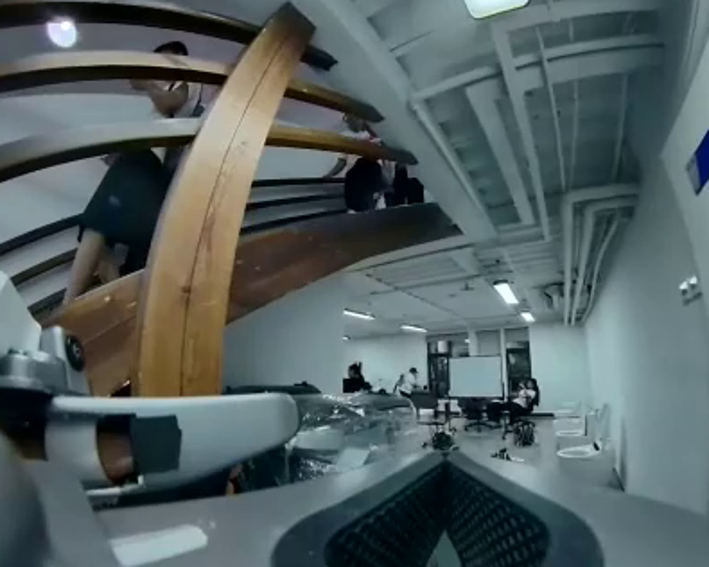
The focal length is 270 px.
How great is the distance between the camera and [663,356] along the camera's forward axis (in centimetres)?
81.4

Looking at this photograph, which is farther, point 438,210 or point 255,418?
point 438,210

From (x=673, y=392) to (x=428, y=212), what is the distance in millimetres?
1768

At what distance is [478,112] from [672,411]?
1826mm

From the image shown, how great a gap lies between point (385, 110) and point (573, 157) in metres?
1.04

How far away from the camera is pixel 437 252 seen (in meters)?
2.48

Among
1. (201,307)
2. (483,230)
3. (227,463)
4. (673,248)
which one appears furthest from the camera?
(483,230)

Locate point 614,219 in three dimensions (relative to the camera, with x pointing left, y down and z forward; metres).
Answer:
(-1.718, -0.521, 1.291)

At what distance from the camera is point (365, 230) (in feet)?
3.68

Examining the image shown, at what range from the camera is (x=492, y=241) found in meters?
2.13

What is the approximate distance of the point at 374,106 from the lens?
1.14m

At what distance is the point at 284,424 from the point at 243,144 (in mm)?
642

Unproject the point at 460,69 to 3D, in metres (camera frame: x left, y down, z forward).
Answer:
(-0.416, -1.036, 1.064)

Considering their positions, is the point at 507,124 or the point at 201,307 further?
the point at 507,124

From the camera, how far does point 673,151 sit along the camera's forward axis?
0.48 m

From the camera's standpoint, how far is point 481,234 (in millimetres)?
2063

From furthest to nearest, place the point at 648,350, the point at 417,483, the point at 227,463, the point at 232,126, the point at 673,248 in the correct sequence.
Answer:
the point at 648,350 → the point at 673,248 → the point at 232,126 → the point at 227,463 → the point at 417,483

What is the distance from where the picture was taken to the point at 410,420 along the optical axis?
3.365ft

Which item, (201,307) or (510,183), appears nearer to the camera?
(201,307)

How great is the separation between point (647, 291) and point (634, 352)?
63.1 centimetres

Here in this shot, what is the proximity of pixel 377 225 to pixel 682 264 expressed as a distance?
54.61 inches

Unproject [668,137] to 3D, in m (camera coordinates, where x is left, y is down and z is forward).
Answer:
(-1.035, -0.601, 0.495)

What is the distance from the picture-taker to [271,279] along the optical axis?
0.78 meters
